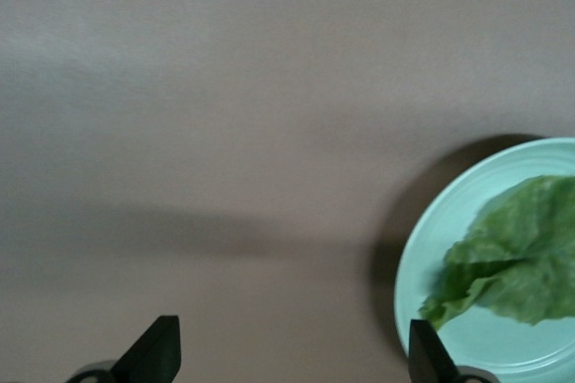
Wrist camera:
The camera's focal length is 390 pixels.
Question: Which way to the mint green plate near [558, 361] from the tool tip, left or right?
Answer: right

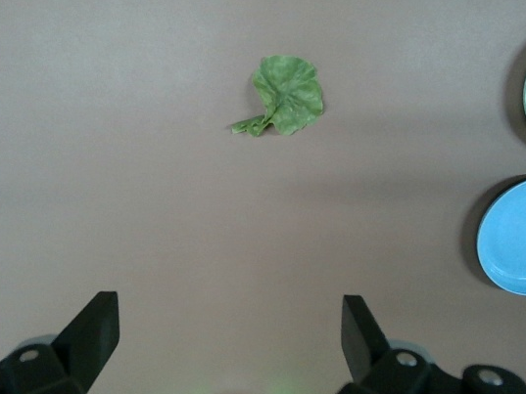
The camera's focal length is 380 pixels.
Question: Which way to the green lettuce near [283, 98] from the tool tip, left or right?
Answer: right

